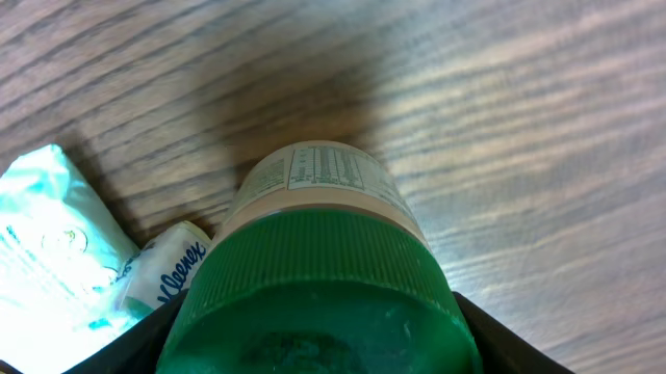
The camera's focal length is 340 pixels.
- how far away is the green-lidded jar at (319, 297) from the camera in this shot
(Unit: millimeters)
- 61 mm
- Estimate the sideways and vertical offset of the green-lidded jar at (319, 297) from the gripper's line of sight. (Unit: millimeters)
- left 1 mm / up 27 mm
